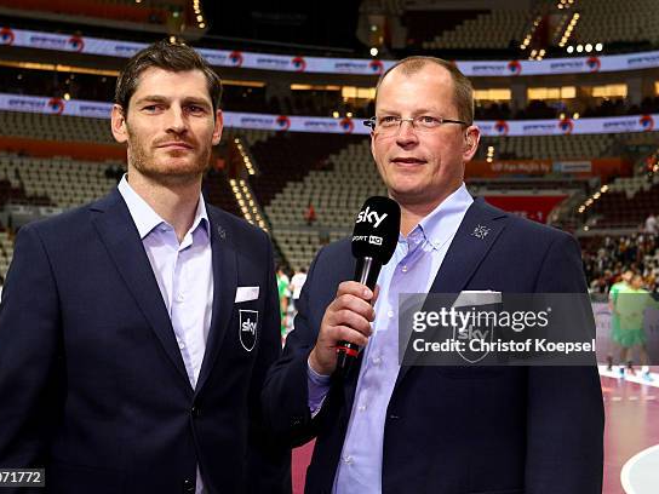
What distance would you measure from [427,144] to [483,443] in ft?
2.88

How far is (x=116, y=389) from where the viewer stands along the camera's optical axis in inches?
104

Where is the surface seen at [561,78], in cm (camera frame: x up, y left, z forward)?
(798, -1095, 4025)

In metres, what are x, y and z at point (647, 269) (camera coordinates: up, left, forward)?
(-0.65, -9.21, 24.68)

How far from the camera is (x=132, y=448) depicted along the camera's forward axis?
104 inches

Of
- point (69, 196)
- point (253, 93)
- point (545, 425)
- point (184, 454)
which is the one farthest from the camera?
point (253, 93)

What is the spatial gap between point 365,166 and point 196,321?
119 ft

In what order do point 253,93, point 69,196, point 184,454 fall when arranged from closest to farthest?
point 184,454, point 69,196, point 253,93

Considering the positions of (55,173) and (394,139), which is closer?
(394,139)

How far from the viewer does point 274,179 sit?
121 ft

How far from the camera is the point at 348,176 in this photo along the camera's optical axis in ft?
124

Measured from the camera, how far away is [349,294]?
221 cm

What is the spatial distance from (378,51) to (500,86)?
6432 millimetres

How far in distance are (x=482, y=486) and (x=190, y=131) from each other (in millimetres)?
1425

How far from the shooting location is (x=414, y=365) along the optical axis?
7.84ft

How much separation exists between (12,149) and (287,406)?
116ft

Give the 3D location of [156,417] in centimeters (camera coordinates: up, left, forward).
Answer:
(-53, 54, 267)

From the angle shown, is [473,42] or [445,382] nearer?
[445,382]

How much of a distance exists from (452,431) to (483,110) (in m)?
37.5

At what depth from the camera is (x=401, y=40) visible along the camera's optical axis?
43.2 m

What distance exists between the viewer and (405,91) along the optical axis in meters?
2.55

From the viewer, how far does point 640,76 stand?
3943cm

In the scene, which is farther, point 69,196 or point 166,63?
point 69,196
